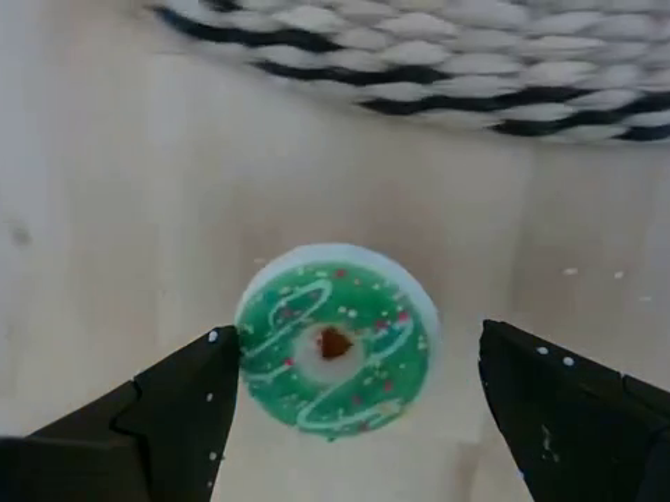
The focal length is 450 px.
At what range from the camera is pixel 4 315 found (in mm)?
129

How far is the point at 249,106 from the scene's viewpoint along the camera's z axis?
4.21 inches

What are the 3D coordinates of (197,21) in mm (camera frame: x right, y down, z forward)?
(-31, -52, 101)

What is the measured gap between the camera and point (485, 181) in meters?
0.107

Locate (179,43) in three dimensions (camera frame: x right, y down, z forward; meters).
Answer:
(-0.036, -0.048, 0.104)

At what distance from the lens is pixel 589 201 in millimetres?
107

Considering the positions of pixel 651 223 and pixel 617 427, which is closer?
pixel 617 427

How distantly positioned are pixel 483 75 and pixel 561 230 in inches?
1.60

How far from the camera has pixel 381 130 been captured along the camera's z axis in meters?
0.106

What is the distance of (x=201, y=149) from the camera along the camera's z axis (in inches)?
4.35

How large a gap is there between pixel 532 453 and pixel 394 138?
0.071 meters

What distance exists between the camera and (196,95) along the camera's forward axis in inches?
4.22

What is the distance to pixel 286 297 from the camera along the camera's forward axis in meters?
0.103

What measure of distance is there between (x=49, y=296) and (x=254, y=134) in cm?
7.7

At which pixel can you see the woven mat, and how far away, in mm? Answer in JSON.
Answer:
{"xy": [450, 56], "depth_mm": 98}

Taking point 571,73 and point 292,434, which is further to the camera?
point 292,434

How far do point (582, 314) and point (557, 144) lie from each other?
43mm

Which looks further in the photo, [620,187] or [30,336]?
[30,336]

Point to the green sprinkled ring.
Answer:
(335, 342)
